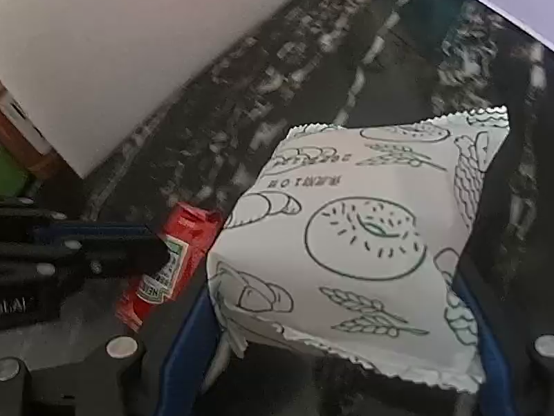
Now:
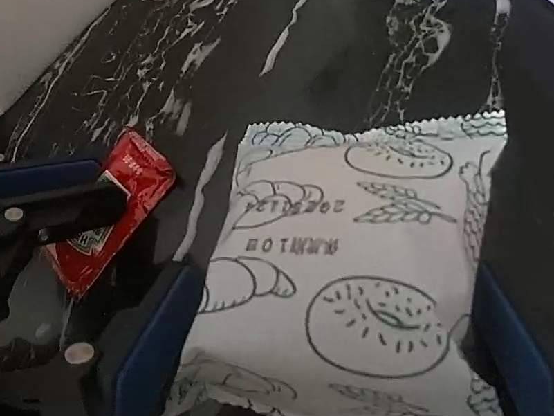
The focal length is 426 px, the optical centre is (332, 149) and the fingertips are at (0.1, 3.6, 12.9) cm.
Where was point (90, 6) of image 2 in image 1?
[165, 84]
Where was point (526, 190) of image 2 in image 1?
out of view
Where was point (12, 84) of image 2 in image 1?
[92, 148]
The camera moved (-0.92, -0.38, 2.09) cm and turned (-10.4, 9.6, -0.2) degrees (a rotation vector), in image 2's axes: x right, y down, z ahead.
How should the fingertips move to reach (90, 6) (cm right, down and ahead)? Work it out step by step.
Match in image 1: (165, 84)
Lens distortion: too large to triangulate
Depth by eye ≈ 24.0 cm
Right of the camera ≈ -16.2 cm
Down from the camera ≈ -9.6 cm
From the fingertips = (right, down, depth) − fingertips = (-16.2, -9.6, 24.0) − (0.1, 3.6, 12.9) = (-16.3, -13.2, 11.1) cm
Would closing now pinch that exact spot? no
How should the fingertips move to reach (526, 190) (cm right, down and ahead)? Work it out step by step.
Match in image 1: out of view, so can't triangulate
Depth by eye ≈ 13.2 cm
Right of the camera ≈ 6.5 cm
Down from the camera ≈ 1.4 cm
From the fingertips = (right, down, depth) − fingertips = (6.5, 1.4, 13.2) − (0.1, 3.6, 12.9) = (6.4, -2.2, 0.3) cm
Would closing now pinch that exact spot? no
